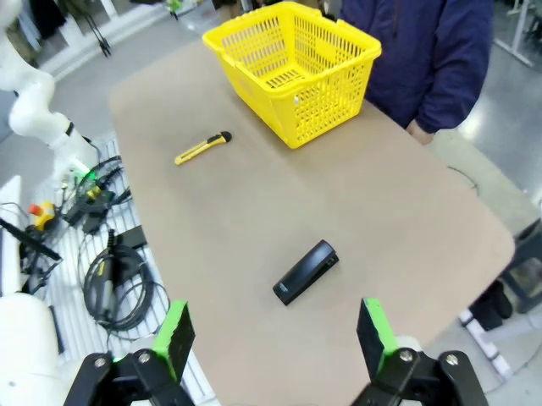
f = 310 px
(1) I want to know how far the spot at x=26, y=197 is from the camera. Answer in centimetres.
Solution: 219.9
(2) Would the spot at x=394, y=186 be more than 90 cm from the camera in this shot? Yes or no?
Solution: no
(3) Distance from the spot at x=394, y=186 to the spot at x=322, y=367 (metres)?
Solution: 0.355
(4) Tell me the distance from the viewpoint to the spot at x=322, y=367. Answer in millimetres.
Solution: 424
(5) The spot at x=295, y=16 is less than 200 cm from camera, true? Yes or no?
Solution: yes
